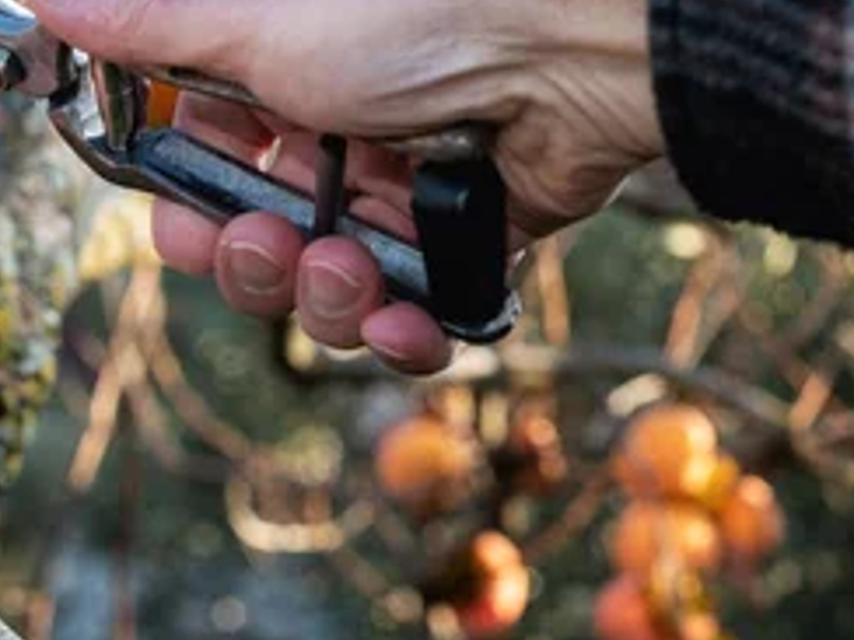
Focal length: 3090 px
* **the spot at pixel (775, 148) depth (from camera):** 0.671 m
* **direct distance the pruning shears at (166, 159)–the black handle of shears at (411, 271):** 0.071 m
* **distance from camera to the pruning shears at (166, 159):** 0.808 m
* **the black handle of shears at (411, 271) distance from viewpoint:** 0.791 m
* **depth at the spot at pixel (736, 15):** 0.664 m
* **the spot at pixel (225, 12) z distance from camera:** 0.741 m
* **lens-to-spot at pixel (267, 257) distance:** 0.818 m
